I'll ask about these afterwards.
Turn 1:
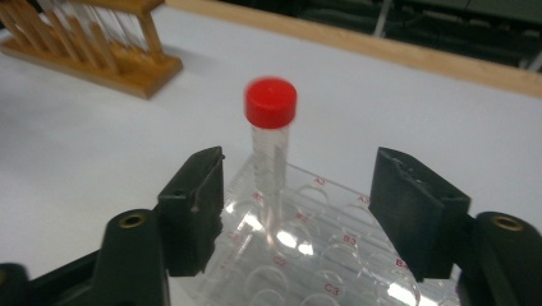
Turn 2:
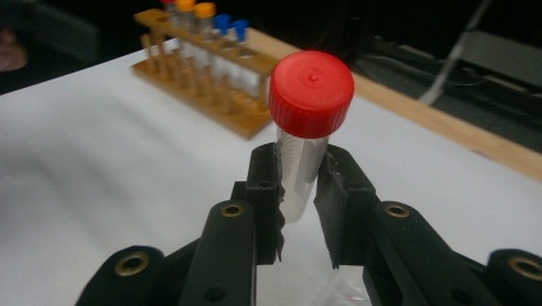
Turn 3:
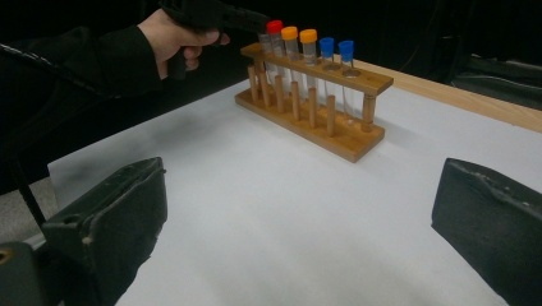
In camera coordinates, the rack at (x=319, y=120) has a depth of 38.4 cm.
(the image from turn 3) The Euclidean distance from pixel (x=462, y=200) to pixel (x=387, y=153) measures 28.4 cm.
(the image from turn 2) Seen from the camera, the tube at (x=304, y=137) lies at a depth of 6.3 cm.
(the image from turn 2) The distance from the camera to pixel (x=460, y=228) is 28.7 cm.
